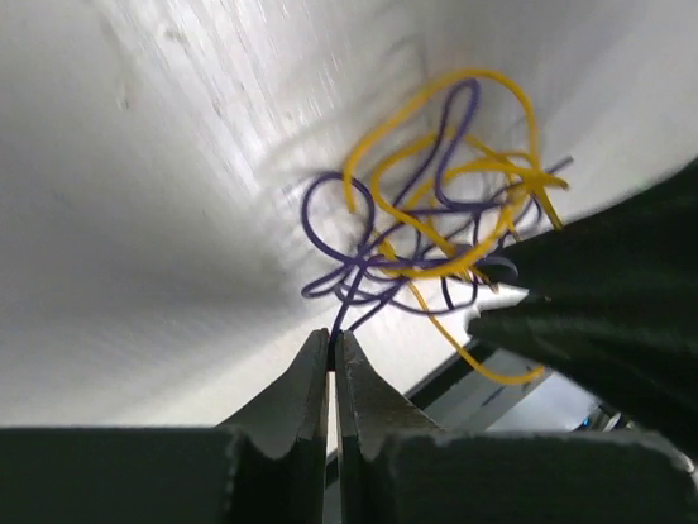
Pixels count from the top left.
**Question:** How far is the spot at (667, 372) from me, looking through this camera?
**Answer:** Its depth is about 118 mm.

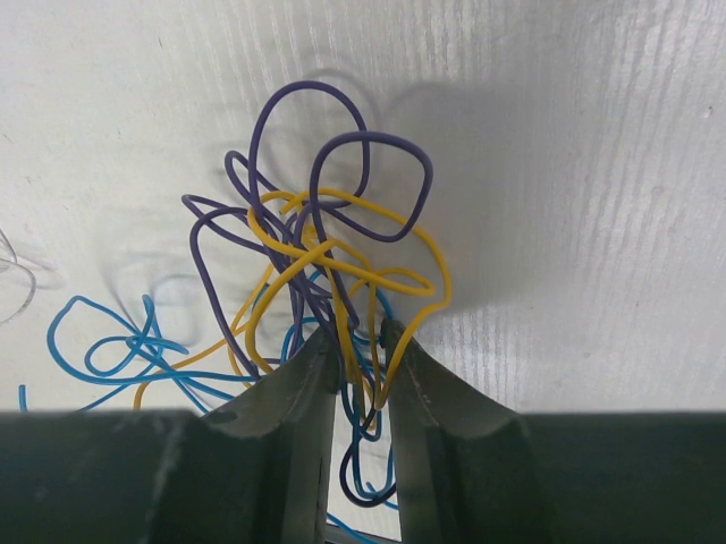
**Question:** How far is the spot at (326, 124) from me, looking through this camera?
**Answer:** Its depth is about 119 mm.

